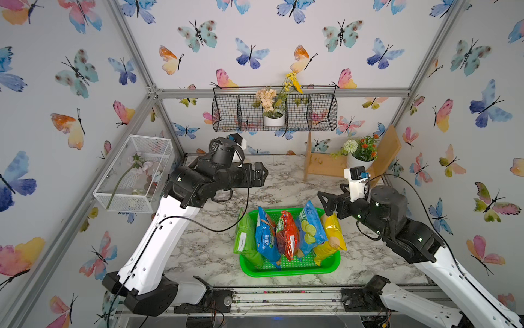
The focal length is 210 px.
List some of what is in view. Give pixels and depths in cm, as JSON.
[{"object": "pink artificial flower stem", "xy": [136, 163], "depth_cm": 75.6}, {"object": "white wire mesh box", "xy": [136, 182], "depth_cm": 72.7}, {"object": "white pot beige flowers", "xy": [273, 113], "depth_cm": 91.4}]
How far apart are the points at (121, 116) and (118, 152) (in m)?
0.200
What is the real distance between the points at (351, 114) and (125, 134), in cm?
101.2
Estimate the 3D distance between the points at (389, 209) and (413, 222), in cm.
8.0
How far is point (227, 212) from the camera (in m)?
0.992
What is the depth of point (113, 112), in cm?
76.2
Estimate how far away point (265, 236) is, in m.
0.710
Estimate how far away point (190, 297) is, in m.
0.580
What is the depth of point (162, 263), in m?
0.397
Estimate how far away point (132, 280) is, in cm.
37.3
